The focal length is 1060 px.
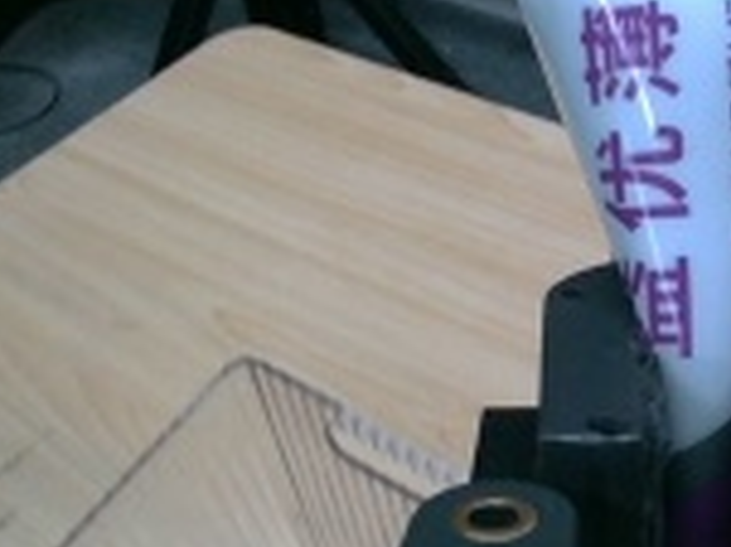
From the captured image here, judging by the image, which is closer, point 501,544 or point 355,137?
point 501,544

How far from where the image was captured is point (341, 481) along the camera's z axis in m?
0.29

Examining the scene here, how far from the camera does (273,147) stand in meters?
0.56

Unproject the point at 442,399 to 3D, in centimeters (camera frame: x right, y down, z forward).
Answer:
(3.2, 5.0, 41.7)

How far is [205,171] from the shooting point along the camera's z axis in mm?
551

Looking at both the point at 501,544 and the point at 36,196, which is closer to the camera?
the point at 501,544

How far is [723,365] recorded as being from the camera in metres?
0.08

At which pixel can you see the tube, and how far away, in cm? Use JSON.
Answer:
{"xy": [714, 45], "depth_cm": 6.9}

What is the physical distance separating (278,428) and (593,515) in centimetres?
23.3

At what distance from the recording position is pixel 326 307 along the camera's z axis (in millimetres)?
466

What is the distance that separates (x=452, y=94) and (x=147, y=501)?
334mm

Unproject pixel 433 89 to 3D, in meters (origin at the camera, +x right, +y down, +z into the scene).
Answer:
(0.038, -0.098, 0.569)

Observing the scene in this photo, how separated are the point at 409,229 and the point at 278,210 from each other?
0.07m

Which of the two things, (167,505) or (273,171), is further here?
(273,171)

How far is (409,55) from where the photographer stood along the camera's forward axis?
1509 mm

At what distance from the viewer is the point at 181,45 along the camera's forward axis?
155.0cm

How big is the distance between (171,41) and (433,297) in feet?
3.86

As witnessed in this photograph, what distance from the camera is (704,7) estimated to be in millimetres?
68
